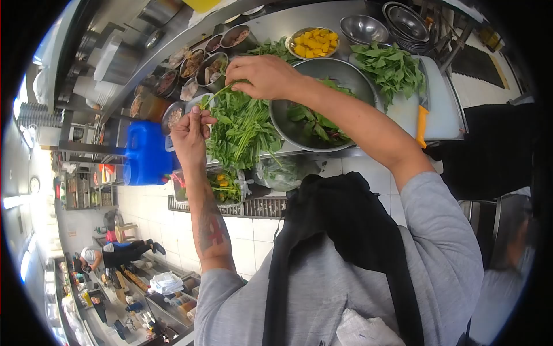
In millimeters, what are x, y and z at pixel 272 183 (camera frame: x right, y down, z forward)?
(-22, 27, 1076)

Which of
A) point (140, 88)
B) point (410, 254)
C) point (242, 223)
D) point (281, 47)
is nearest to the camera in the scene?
point (410, 254)

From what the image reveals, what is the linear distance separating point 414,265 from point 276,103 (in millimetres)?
569

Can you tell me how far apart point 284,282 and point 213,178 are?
1110mm

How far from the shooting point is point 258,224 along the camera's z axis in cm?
159.9

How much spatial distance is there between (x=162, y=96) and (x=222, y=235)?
784mm

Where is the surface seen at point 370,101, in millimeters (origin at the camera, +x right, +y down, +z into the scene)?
(301, -248, 462)

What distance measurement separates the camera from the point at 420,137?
411 millimetres

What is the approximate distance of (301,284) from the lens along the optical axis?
0.212 metres

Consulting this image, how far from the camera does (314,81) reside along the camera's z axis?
0.858 feet

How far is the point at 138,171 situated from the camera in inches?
24.43

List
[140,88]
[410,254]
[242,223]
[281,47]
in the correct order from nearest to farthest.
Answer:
[410,254] → [281,47] → [140,88] → [242,223]

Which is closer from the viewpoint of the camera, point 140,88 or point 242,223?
point 140,88

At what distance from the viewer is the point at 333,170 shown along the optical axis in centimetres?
133.6

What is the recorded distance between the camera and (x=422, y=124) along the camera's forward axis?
406 millimetres

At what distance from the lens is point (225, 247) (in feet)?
1.301

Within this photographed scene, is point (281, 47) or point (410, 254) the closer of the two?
point (410, 254)

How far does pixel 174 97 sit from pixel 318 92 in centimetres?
80.5

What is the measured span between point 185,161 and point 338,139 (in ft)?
1.388

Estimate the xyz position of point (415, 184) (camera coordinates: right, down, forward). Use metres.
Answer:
(0.206, 0.007, 0.200)

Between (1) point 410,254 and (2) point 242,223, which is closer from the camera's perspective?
(1) point 410,254

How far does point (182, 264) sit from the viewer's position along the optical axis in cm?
207.6

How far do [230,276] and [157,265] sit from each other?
2.902 m
